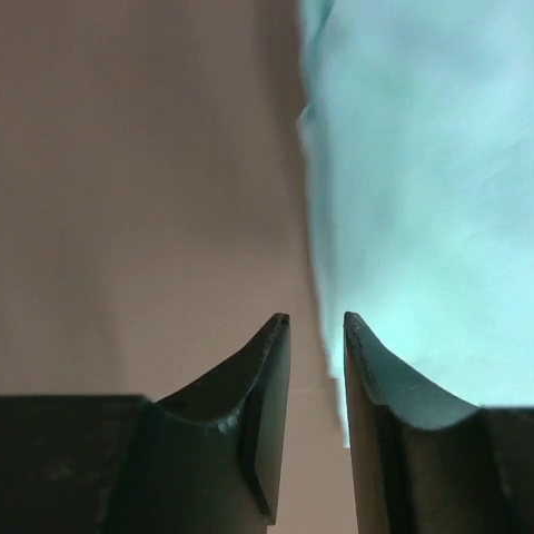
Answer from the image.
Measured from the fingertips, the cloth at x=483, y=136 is 0.098 metres away.
